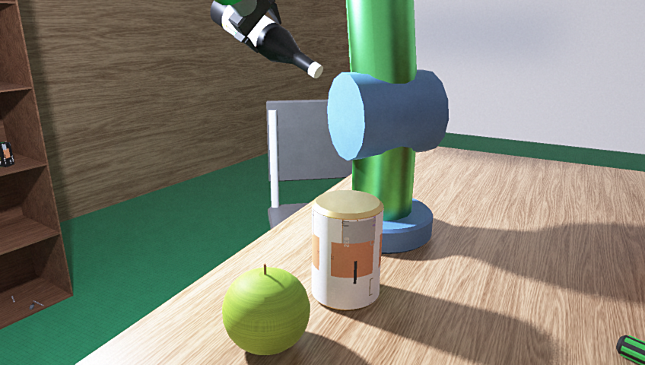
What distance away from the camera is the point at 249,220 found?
279.0 centimetres

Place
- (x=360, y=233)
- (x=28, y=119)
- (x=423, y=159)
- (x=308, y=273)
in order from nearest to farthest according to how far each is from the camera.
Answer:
1. (x=360, y=233)
2. (x=308, y=273)
3. (x=423, y=159)
4. (x=28, y=119)

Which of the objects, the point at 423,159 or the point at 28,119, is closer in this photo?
the point at 423,159

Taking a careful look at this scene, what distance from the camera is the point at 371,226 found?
47.0 cm

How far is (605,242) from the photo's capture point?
2.143 feet

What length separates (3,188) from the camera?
2010 millimetres

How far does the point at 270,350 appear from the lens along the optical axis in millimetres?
410

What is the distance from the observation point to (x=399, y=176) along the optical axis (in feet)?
2.016

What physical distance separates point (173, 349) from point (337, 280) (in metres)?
0.167

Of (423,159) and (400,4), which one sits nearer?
(400,4)

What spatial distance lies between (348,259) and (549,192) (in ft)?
1.715

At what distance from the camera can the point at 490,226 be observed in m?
0.700

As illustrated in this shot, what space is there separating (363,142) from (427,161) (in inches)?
18.73

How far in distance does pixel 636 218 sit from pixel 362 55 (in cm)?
50.1

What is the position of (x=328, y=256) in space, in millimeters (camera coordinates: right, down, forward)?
(6, 74, 479)

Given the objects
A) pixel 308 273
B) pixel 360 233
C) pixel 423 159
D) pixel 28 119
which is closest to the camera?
pixel 360 233

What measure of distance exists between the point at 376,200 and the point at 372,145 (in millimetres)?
104

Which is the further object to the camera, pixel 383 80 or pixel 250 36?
pixel 250 36

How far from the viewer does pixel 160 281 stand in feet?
7.053

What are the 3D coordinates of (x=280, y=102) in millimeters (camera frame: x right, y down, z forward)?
(-146, -278, 1663)

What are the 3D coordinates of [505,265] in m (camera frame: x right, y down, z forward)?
(0.226, 0.103, 0.592)

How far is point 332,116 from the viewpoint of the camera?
0.639 m

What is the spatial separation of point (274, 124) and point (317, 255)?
1.222m
